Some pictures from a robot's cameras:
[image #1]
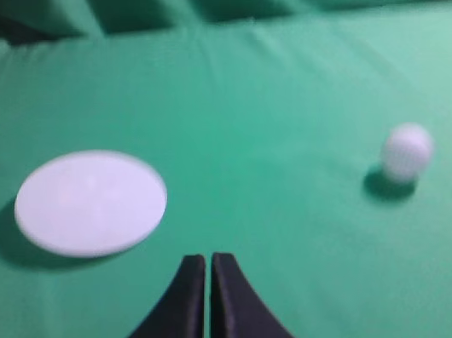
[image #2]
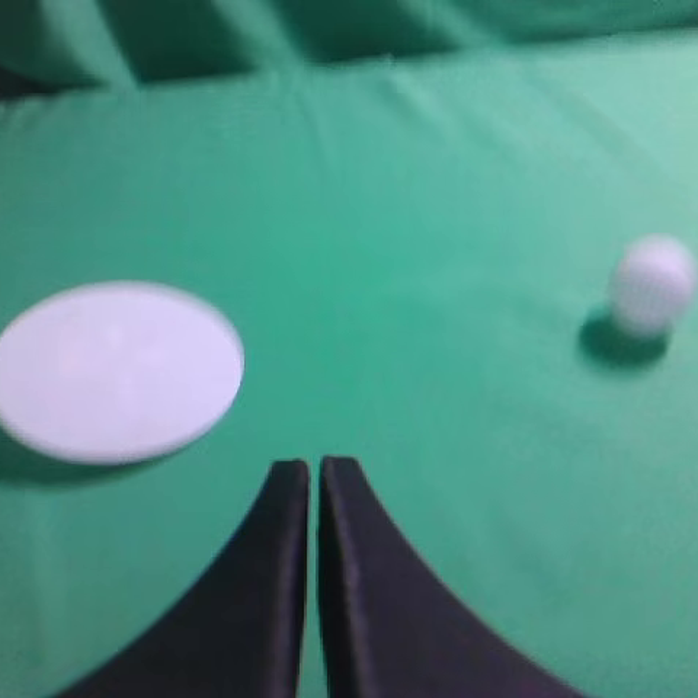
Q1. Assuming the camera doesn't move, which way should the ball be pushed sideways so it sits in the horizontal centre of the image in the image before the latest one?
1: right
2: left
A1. 2: left

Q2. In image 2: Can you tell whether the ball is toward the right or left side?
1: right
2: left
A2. 1: right

